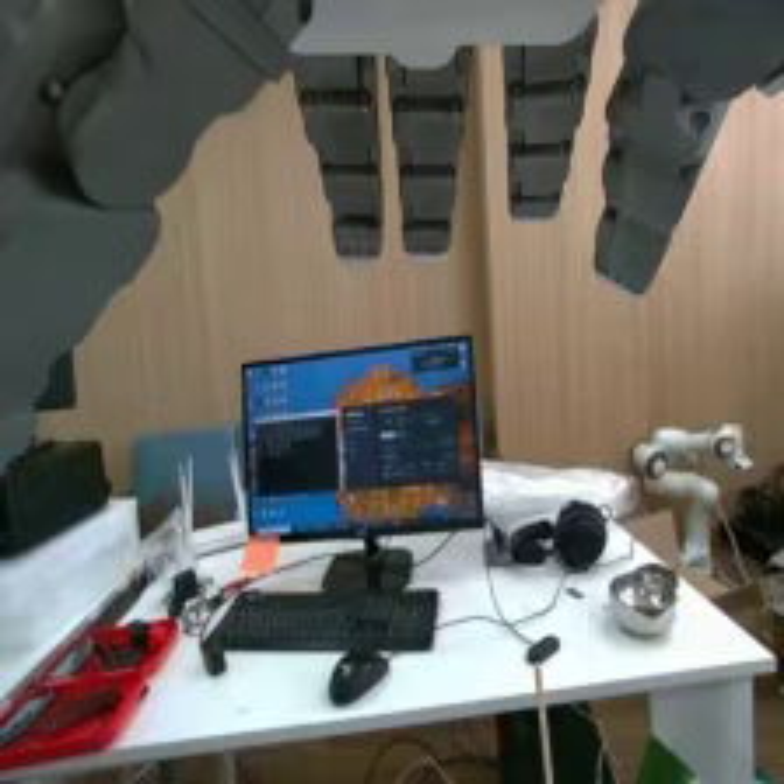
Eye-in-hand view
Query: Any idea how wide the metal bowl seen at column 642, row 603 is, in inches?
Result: 4.3 inches.
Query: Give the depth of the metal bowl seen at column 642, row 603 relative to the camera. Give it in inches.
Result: 32.1 inches.
